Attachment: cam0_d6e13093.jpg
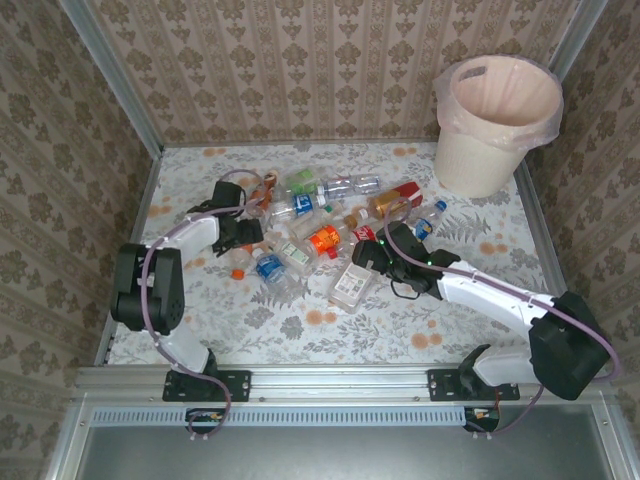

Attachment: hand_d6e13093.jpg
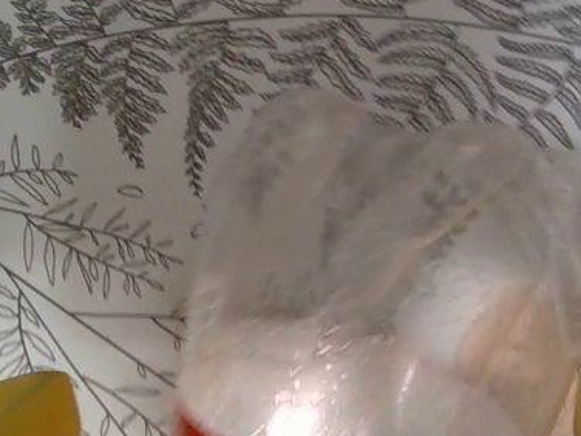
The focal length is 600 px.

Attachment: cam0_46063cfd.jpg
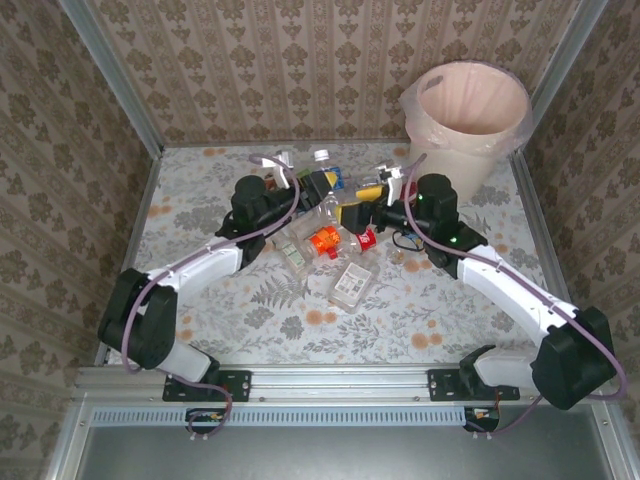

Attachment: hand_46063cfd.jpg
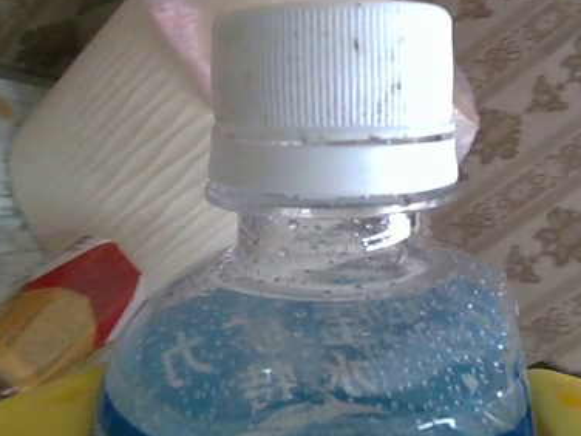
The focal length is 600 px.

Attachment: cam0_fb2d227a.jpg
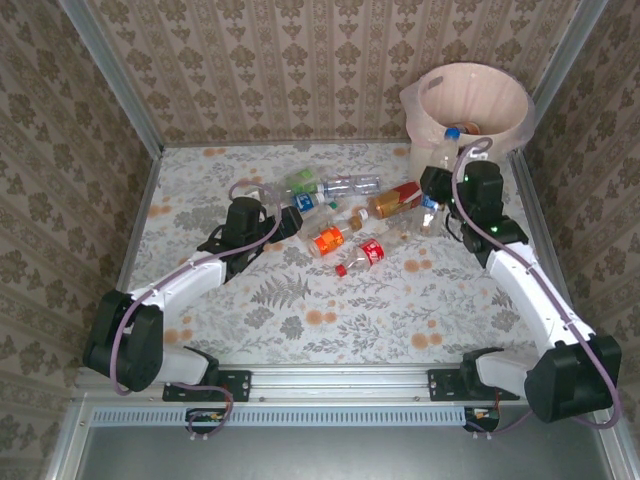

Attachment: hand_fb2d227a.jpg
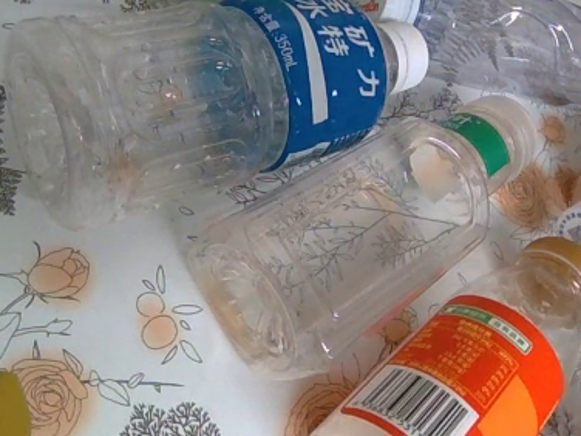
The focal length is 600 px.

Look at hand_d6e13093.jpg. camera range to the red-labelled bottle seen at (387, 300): 12.1 cm.
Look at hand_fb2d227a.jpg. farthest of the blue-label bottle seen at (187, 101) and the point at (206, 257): The point at (206, 257).
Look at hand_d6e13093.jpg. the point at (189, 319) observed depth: 12.9 cm.
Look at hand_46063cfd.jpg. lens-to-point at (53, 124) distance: 45.5 cm.
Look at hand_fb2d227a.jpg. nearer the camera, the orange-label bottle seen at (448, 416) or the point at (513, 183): The orange-label bottle seen at (448, 416).
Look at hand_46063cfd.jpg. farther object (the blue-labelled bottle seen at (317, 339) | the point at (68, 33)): The point at (68, 33).
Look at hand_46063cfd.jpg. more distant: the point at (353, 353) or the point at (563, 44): The point at (563, 44).
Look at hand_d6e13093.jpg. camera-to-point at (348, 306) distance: 12.2 cm.
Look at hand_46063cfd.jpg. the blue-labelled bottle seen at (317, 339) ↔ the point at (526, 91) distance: 67.1 cm.
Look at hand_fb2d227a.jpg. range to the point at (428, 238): 22.3 cm.
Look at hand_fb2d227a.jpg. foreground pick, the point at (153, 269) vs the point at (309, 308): The point at (309, 308).
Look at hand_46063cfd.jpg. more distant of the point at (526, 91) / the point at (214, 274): The point at (526, 91).
